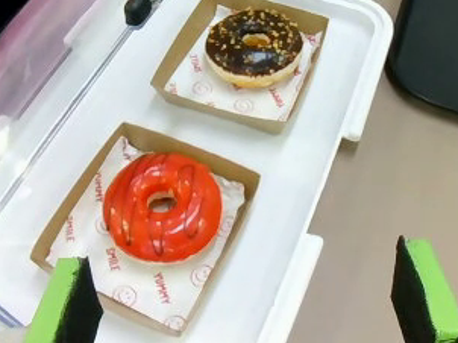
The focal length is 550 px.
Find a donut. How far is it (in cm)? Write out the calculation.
Position in the image: (163, 202)
Opposite edges: (103, 207), (220, 207)
Apparent size = 220 - 103 = 117 px
Actual size ≈ 9.0 cm
Distance from the camera = focal length · actual size / apparent size = 550 · 9.0 / 117 = 42.3 cm
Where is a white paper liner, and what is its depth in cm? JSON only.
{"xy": [163, 292], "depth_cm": 40.3}
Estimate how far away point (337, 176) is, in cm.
46.6
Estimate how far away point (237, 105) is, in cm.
50.8
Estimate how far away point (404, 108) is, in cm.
50.8
